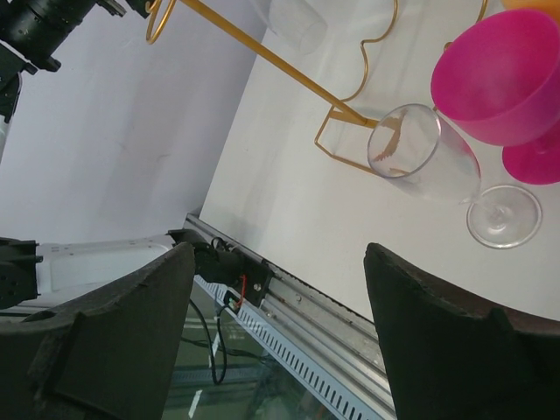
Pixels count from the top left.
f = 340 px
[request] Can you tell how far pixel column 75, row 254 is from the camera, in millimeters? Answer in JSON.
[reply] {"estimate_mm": 480}
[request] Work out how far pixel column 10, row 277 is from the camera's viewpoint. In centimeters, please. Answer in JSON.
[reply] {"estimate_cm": 42.2}
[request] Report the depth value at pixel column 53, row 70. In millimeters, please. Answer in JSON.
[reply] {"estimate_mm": 427}
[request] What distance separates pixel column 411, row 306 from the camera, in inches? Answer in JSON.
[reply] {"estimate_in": 3.8}
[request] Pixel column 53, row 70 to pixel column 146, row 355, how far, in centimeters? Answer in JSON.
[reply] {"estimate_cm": 47.0}
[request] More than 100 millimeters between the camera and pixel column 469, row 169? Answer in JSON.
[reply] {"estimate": true}
